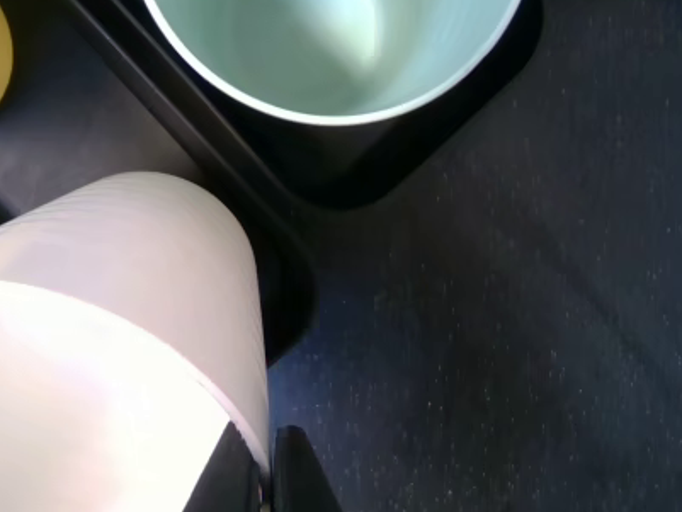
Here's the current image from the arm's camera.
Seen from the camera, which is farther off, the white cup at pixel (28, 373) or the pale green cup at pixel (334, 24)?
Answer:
the pale green cup
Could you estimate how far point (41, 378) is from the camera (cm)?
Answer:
11.6 centimetres
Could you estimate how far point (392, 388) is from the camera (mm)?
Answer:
210 millimetres
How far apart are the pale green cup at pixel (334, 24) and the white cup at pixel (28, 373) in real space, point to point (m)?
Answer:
0.139 metres
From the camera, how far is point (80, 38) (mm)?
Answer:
173 millimetres
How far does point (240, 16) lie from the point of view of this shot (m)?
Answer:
0.174 metres
